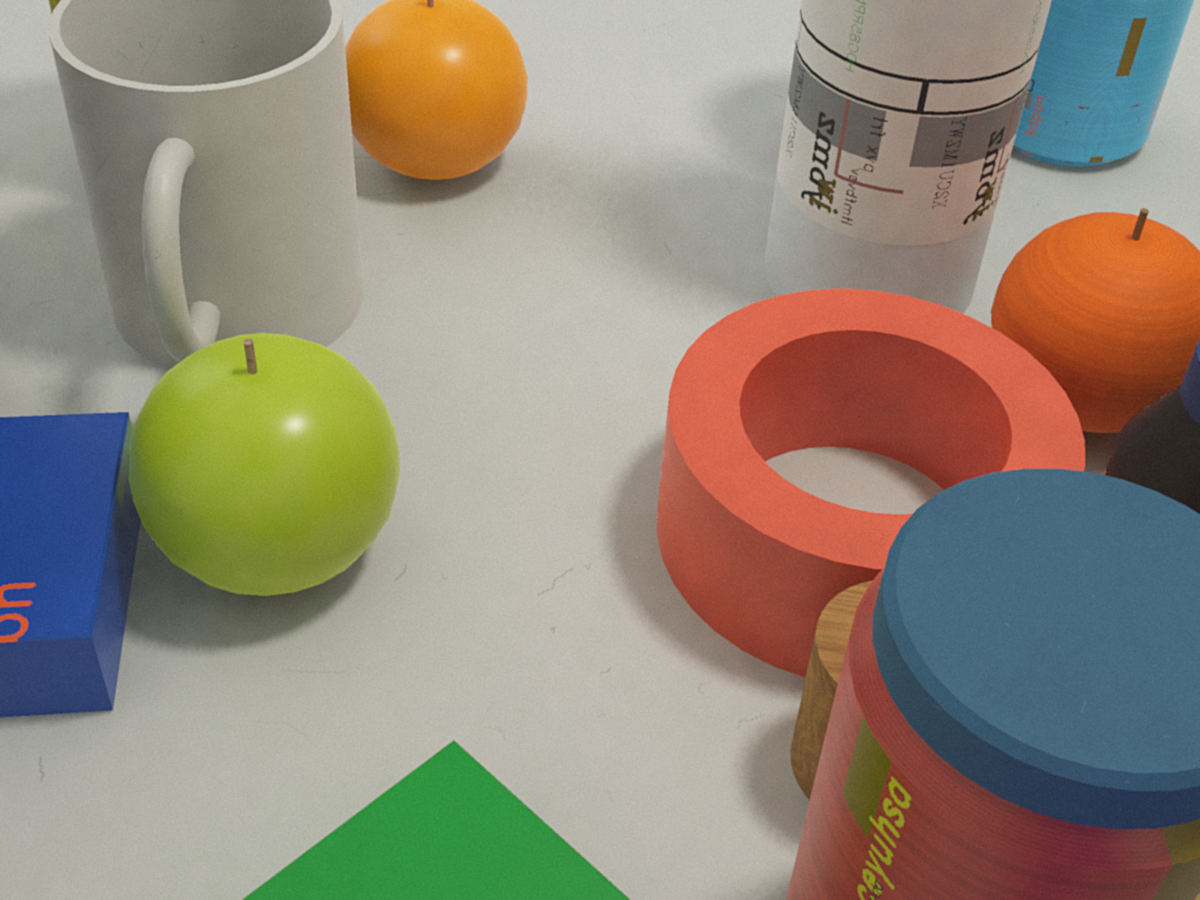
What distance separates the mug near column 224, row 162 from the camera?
The depth is 44.9 cm.
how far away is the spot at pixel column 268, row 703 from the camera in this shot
Somewhere near 40.9 cm.
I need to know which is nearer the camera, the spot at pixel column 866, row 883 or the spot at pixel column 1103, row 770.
The spot at pixel column 1103, row 770.
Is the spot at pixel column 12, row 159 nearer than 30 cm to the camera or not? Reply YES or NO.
NO.
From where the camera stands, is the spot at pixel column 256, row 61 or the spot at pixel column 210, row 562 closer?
Should be the spot at pixel column 210, row 562.
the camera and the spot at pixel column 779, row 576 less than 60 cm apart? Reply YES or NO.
YES.
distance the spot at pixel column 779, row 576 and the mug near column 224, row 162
It comes to 20.1 cm.
